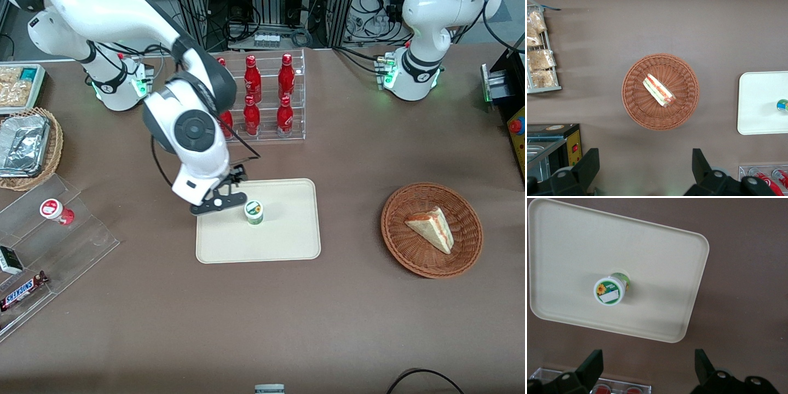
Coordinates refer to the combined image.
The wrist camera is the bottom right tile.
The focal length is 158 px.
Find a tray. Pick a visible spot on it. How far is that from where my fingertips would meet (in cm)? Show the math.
Where the fingertips would meet: at (649, 350), depth ≈ 15.5 cm
Tray: at (661, 267), depth ≈ 36.1 cm
Forward = object depth − fingertip depth = 36.1 − 15.5 = 20.6 cm
Right of the fingertips ≈ 1.5 cm
Down from the fingertips ≈ -11.9 cm
Distance = √(forward² + right² + down²) = √(20.6² + 1.5² + (-11.9)²) = 23.8 cm
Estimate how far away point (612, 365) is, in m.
0.434
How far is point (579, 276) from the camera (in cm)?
36.3
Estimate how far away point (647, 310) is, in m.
0.389
